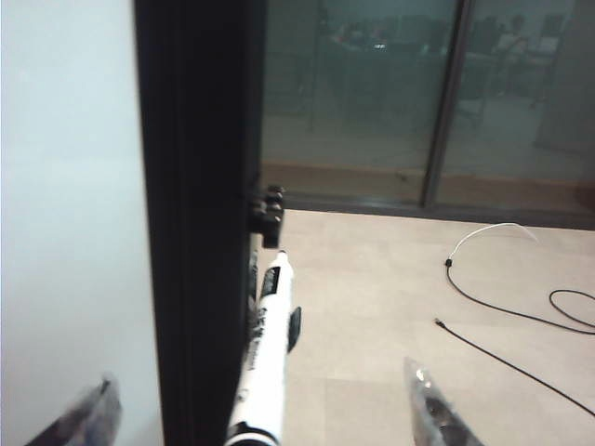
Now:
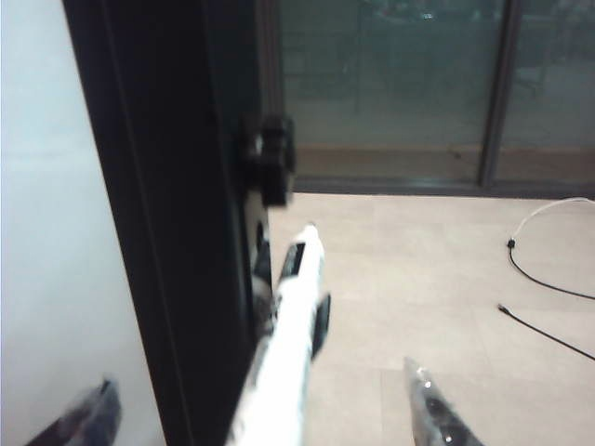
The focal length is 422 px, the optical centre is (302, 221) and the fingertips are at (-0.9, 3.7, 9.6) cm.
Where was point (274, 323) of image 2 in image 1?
[262, 326]
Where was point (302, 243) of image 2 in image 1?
[278, 267]
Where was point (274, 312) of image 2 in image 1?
[261, 320]
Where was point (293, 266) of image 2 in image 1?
[272, 285]
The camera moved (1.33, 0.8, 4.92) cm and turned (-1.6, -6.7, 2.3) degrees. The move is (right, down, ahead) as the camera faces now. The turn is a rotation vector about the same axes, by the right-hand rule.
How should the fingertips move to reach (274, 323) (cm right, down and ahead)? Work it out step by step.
In image 1: (262, 326)
Lens distortion: small
Corrected for the turn = (262, 326) rotated by (1.6, 6.7, -2.3) degrees = (316, 314)
Shift in x = 316 - 274 = 42 px
Pixels from centre = 316 - 302 = 14 px
Depth = (focal length * move right - pixels from centre * move ahead) / shift = (422 * 1.33 - 14 * 4.92) / 42 = (561.26 - 68.88) / 42 = 492.38 / 42 = 11.7 cm
Right of the camera = (x - centre x) * depth / focal length = (274 - 302) * 11.7 / 422 = -0.8 cm
Down from the camera = (y - centre y) * depth / focal length = (323 - 221) * 11.7 / 422 = 2.8 cm
Offset = (right, down, depth) - fingertips = (-0.8, 2.8, 11.7) - (-0.9, 3.7, 9.6) = (0.1, -0.9, 2.1) cm
Between the fingers? no
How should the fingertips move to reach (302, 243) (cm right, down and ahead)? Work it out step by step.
In image 1: (278, 267)
Lens distortion: small
Corrected for the turn = (278, 267) rotated by (1.6, 6.7, -2.3) degrees = (329, 255)
Shift in x = 329 - 302 = 27 px
Pixels from centre = 329 - 302 = 27 px
Depth = (focal length * move right - pixels from centre * move ahead) / shift = (422 * 1.33 - 27 * 4.92) / 27 = (561.26 - 132.84) / 27 = 428.42 / 27 = 15.9 cm
Right of the camera = (x - centre x) * depth / focal length = (302 - 302) * 15.9 / 422 = 0.0 cm
Down from the camera = (y - centre y) * depth / focal length = (243 - 221) * 15.9 / 422 = 0.8 cm
Offset = (right, down, depth) - fingertips = (0.0, 0.8, 15.9) - (-0.9, 3.7, 9.6) = (0.9, -2.9, 6.3) cm
Between the fingers? no
